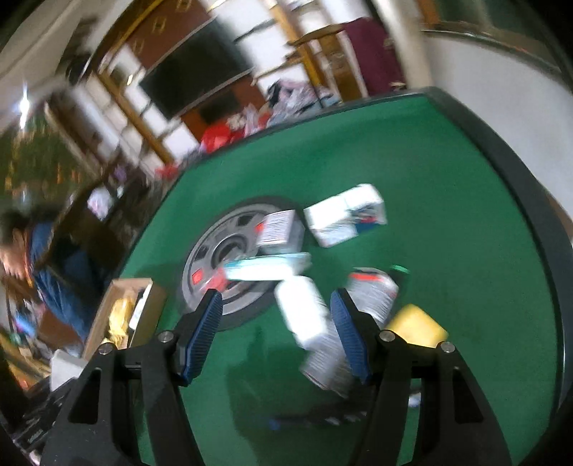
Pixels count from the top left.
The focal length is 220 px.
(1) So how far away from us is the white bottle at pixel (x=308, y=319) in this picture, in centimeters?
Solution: 16.6 centimeters from the camera.
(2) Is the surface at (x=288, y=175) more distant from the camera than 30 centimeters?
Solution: yes
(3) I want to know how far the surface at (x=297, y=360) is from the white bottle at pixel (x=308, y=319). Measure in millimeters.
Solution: It comes to 47 millimeters.
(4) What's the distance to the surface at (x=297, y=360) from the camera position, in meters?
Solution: That's 0.176 meters.
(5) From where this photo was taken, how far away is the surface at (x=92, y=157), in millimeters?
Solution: Close to 2237 millimeters.
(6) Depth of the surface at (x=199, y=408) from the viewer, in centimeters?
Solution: 17.7 centimeters, roughly.
